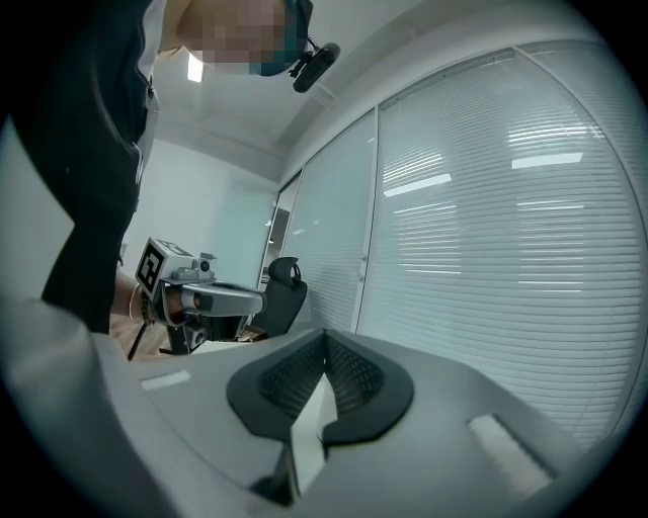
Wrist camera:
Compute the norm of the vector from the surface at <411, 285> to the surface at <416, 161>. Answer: 57.7 centimeters
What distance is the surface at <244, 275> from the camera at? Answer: 217.1 centimeters
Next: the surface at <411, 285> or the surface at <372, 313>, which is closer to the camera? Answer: the surface at <411, 285>
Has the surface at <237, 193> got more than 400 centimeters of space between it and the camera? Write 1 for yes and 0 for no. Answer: 0
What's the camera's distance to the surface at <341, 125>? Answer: 122.8 centimeters
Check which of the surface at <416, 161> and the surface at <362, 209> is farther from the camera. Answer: the surface at <362, 209>
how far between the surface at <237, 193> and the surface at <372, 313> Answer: 249.5 centimeters
